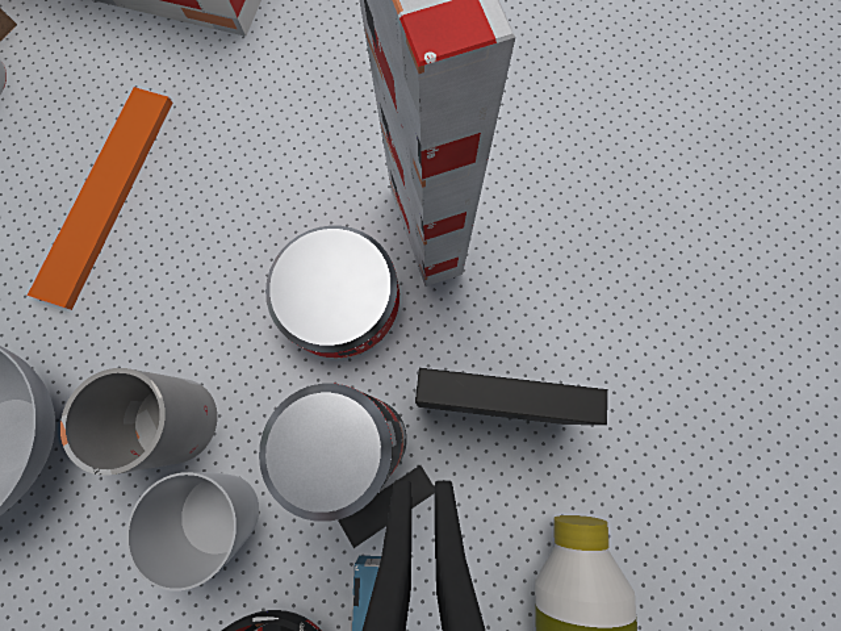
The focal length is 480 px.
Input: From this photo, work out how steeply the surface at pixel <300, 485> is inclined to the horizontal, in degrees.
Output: 0°
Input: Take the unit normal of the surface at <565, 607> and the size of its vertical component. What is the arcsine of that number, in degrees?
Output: 53°
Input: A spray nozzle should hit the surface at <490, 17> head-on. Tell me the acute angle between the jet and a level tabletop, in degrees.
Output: 90°
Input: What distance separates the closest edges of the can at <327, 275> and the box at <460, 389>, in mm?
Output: 38 millimeters
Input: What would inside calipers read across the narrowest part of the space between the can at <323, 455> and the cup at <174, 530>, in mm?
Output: 46 millimeters
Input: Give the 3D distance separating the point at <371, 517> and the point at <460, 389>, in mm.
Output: 118 millimeters
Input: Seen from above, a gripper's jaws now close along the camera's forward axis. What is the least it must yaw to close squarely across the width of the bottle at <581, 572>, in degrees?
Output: 89°
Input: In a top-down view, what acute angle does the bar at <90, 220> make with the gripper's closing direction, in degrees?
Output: 72°
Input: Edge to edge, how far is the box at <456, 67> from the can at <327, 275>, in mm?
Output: 17 millimeters
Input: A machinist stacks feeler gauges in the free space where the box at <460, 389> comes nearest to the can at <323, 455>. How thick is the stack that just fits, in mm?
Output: 13 millimeters
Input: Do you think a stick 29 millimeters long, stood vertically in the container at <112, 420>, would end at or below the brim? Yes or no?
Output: yes
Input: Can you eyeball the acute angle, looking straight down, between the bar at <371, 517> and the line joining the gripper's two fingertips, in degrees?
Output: 33°
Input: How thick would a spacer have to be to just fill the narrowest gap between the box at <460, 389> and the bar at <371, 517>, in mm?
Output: 36 millimeters
